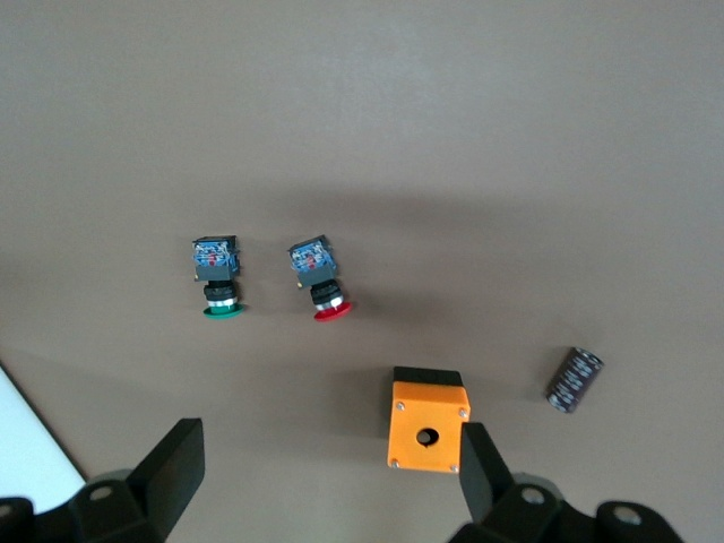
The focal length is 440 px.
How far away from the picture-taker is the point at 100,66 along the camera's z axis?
39.1cm

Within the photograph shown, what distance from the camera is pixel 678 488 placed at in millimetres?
492

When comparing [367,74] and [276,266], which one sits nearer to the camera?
[367,74]

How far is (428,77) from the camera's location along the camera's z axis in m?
0.38

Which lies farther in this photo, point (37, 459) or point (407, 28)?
point (37, 459)

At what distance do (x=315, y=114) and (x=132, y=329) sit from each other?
0.984 feet

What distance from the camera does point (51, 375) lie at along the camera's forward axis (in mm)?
494

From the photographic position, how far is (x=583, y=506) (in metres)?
0.51

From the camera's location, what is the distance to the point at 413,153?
0.40 meters

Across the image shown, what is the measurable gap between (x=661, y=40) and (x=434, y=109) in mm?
192

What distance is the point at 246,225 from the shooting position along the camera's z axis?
42.8 cm

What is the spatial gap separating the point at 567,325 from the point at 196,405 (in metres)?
0.41

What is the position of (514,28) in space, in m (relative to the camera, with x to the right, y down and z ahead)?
(0.125, -0.205, 0.363)

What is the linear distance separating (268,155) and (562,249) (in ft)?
0.96

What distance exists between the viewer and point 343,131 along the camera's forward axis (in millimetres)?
396

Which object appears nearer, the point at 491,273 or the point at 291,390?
the point at 491,273

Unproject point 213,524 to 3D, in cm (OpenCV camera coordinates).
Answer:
(-19.2, 31.8, 54.9)

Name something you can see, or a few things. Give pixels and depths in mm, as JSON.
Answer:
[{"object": "orange box", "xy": [428, 430], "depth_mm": 428}, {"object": "red button", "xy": [320, 277], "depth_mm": 409}]
